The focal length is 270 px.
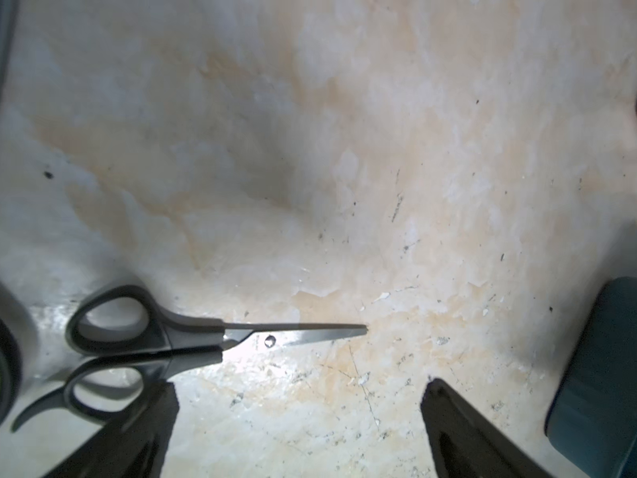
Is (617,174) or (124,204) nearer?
(124,204)

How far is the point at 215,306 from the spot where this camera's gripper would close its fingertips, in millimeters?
59

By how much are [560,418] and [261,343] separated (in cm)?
40.1

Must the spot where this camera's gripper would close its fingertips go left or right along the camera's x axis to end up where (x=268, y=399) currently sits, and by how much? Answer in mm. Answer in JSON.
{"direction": "left", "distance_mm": 25}

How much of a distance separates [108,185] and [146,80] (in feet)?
0.13

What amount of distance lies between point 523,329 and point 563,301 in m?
0.08

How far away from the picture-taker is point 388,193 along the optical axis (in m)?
0.16

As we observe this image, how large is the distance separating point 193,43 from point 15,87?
59 mm

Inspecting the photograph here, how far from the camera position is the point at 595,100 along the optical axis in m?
0.25

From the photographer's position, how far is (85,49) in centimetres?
8.9

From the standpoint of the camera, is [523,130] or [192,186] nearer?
[192,186]

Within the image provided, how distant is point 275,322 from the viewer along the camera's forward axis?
14.3cm

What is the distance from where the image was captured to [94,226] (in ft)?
0.32

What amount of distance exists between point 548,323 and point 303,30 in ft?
1.16

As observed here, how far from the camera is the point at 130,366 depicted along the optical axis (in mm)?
110

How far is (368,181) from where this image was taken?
0.504 feet

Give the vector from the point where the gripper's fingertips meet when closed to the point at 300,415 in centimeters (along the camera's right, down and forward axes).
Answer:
(-0.8, 5.0, 6.7)

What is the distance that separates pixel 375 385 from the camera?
18.8 cm

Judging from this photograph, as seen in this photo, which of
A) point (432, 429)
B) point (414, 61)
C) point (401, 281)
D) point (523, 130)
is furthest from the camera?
point (523, 130)

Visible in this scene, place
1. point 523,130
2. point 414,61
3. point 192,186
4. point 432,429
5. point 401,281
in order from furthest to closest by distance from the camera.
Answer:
point 523,130 > point 401,281 > point 414,61 > point 192,186 > point 432,429

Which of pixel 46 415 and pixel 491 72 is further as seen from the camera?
pixel 491 72

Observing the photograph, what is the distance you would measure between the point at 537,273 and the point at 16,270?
36.2 centimetres

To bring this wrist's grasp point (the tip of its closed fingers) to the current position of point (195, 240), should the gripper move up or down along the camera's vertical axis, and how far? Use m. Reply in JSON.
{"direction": "up", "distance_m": 0.050}

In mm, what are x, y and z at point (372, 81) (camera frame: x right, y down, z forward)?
(28, -78, 143)

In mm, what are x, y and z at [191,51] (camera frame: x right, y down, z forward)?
(-50, -69, 103)

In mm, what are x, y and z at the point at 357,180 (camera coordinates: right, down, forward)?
(21, -31, 150)

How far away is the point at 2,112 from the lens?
82 millimetres
